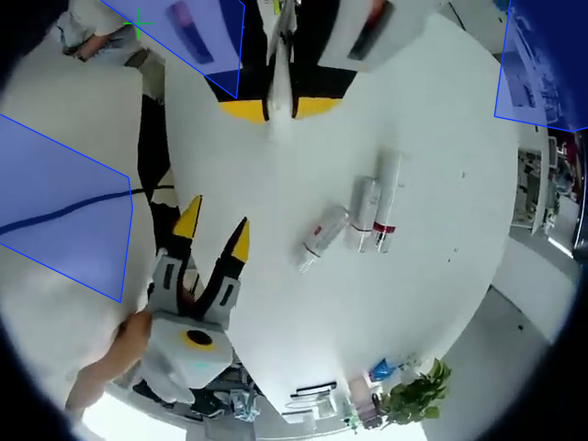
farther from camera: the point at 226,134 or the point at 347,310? point at 347,310
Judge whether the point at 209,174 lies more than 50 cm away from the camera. no
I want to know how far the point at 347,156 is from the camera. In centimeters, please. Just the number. 27.4
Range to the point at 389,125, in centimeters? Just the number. 26.5
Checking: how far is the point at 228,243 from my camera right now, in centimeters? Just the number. 20.9
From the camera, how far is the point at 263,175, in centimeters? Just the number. 27.2
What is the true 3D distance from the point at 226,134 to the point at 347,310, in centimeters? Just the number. 40.1
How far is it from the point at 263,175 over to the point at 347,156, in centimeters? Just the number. 12.9
